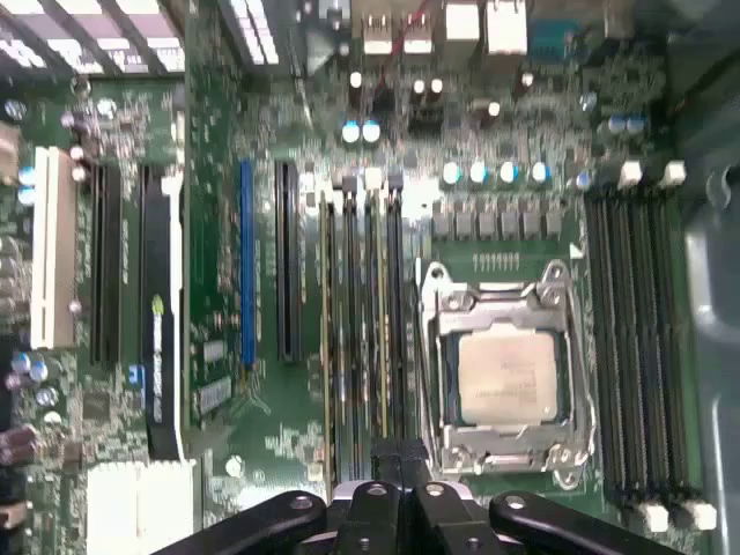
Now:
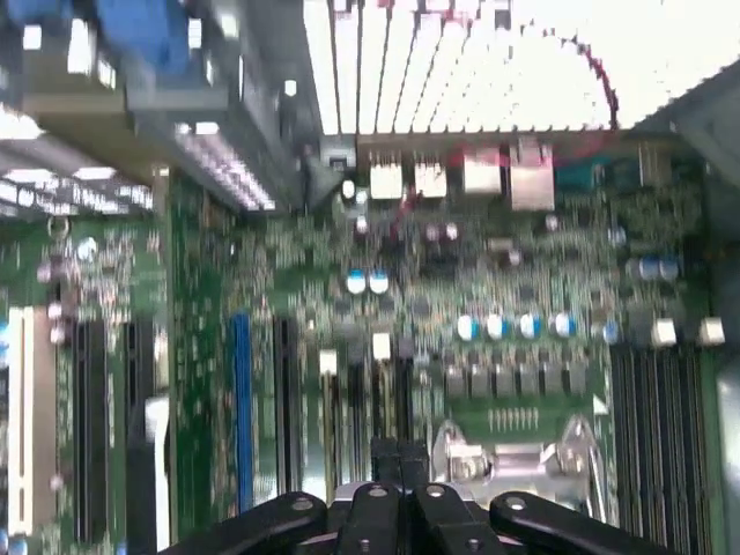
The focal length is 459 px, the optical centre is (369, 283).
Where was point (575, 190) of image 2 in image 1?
[549, 57]
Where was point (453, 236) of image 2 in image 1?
[438, 90]
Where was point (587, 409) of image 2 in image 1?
[565, 255]
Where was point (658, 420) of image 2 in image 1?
[630, 263]
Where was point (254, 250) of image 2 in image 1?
[259, 109]
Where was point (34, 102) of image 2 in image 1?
out of view
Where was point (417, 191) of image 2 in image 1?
[406, 50]
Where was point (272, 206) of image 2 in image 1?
[276, 60]
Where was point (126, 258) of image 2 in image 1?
[142, 116]
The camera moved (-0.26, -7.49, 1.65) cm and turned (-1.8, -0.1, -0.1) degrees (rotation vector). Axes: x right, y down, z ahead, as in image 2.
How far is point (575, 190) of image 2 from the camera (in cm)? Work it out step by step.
Same point in image 1: (549, 57)
Lens distortion: small
Without the rotation = (549, 57) rotated by (1.8, 0.1, 0.1) degrees = (553, 39)
Parallax in y = 39 - 190 = -151 px
Pixels from centre = 39 - 283 = -244 px
Depth = (focal length × move down - pixels from centre × move ahead) / parallax = (459 × (-7.49) - (-244) × 1.65) / (-151) = (-3437.91 - (-402.6)) / (-151) = -3035.31 / (-151) = 20.1 cm
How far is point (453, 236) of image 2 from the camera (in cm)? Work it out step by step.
Same point in image 1: (438, 90)
Lens distortion: small
Without the rotation = (438, 90) rotated by (1.8, 0.1, 0.1) degrees = (440, 73)
Parallax in y = 73 - 236 = -163 px
Pixels from centre = 73 - 283 = -210 px
Depth = (focal length × move down - pixels from centre × move ahead) / parallax = (459 × (-7.49) - (-210) × 1.65) / (-163) = (-3437.91 - (-346.5)) / (-163) = -3091.41 / (-163) = 19.0 cm
